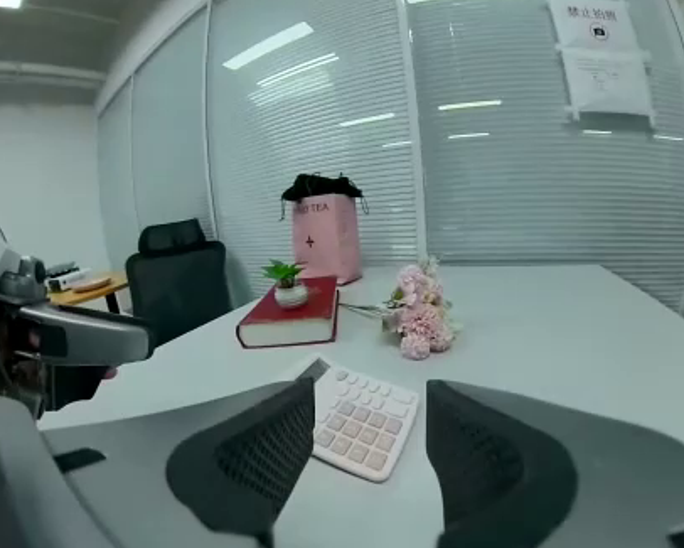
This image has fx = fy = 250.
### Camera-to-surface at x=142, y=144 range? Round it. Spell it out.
sixty-two inches

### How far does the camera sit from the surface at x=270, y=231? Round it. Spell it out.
forty-seven inches

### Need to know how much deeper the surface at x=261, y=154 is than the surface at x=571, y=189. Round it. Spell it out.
nineteen inches

